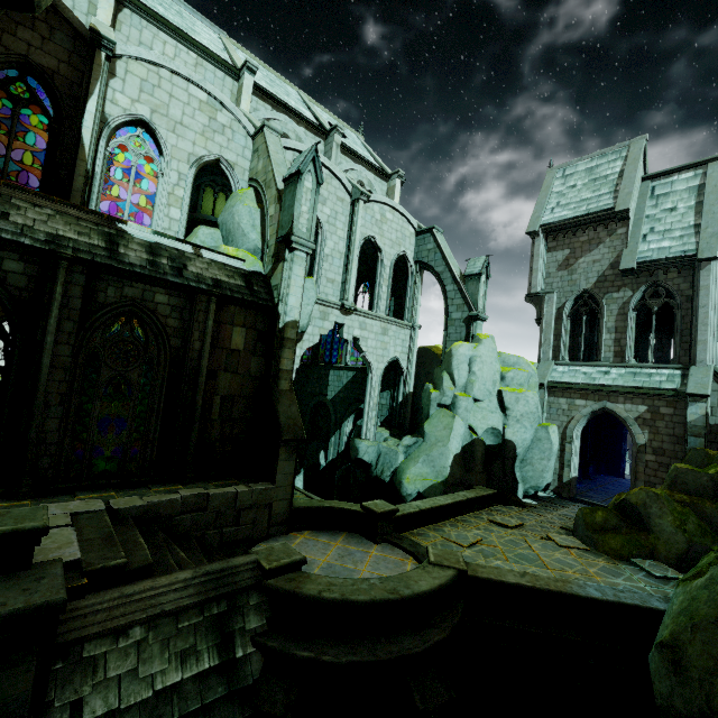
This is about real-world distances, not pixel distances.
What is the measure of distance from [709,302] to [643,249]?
4.14m

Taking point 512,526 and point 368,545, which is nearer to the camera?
point 368,545

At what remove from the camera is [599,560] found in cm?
1174

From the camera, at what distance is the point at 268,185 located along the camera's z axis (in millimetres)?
14258

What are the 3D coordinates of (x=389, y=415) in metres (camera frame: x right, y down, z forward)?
(2.04, 3.74, 23.72)

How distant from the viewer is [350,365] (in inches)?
1099

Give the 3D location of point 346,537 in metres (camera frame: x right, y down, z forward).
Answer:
(-0.42, 5.81, 11.65)

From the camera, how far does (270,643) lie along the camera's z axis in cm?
655

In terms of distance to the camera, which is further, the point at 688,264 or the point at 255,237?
the point at 688,264

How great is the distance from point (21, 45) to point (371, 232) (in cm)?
1524

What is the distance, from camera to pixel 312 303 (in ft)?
56.2

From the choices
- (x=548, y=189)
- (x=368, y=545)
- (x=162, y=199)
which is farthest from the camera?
(x=548, y=189)

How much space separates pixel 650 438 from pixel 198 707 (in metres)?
20.4

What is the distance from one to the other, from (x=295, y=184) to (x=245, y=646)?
12.6 m

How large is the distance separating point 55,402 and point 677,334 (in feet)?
81.1

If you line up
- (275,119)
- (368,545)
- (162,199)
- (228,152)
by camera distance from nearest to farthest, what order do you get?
(368,545) → (162,199) → (228,152) → (275,119)

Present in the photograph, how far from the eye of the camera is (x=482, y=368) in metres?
18.9

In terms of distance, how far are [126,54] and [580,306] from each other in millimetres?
24139

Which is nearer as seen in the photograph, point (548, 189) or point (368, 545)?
point (368, 545)

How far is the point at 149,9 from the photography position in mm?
15969

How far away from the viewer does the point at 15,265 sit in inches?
323

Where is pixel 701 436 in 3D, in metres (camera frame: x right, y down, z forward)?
(15.10, 3.44, 15.82)

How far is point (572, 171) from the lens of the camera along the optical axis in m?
23.8
